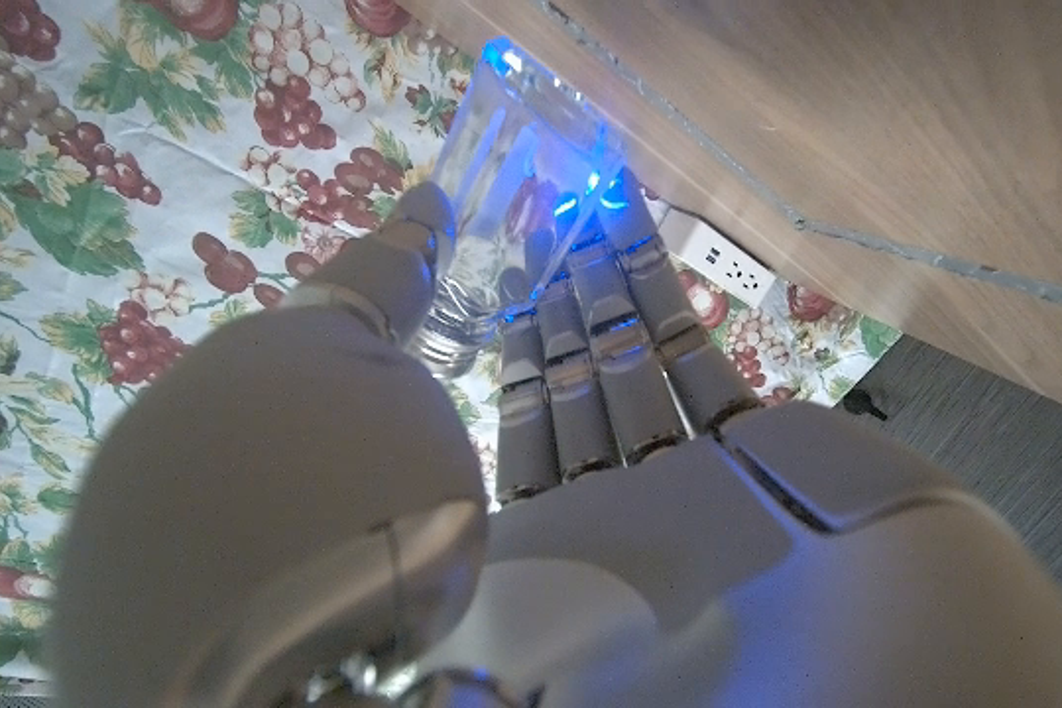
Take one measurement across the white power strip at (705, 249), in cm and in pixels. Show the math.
Actual size ≈ 15.0 cm
Endpoints: (664, 222), (768, 292)
Size in pixels = sqrt((768 - 664)^2 + (292 - 222)^2) = 125 px
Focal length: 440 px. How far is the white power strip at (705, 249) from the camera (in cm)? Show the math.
Depth = focal length * actual size / size in pixels = 440 * 15.0 / 125 = 52.8 cm
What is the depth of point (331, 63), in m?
0.39
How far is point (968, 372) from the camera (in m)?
1.35
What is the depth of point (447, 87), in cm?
42.3
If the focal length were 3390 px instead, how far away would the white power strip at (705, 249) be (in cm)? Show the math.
Depth = focal length * actual size / size in pixels = 3390 * 15.0 / 125 = 406.8 cm
